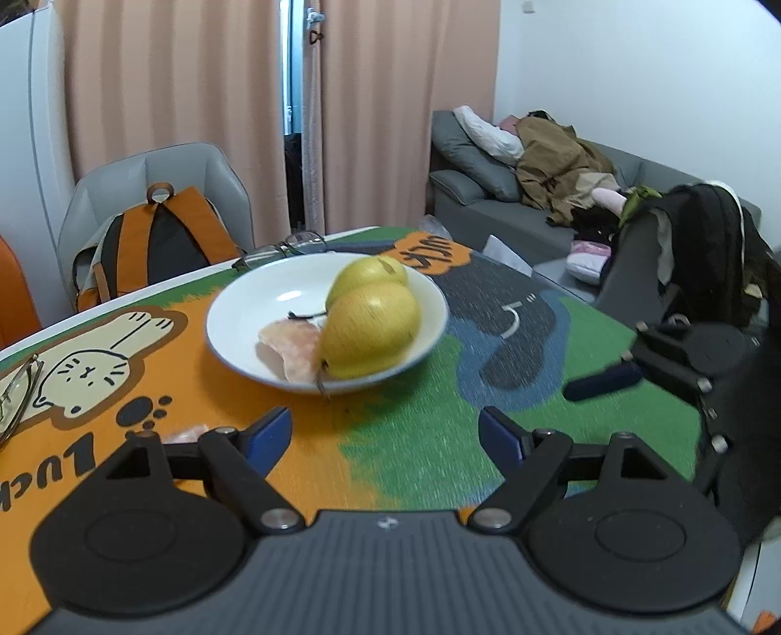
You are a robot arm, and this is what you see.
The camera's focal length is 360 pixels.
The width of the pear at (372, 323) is 3 inches.
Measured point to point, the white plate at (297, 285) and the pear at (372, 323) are 6 inches apart.
